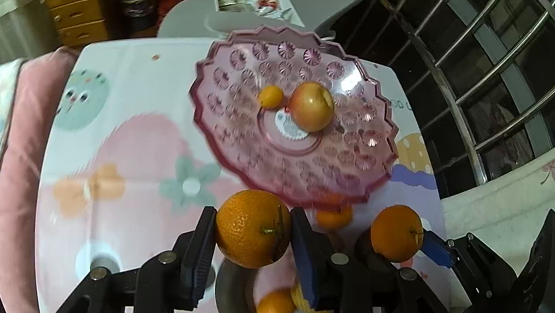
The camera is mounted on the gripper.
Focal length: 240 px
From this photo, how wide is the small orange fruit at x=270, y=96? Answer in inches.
1.4 in.
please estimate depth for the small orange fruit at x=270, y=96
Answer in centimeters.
31.0 cm.
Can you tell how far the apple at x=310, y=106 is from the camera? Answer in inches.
11.2 in.
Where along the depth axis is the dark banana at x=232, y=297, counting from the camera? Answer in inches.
8.1 in.
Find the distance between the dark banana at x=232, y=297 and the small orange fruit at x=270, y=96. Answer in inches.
9.8 in.
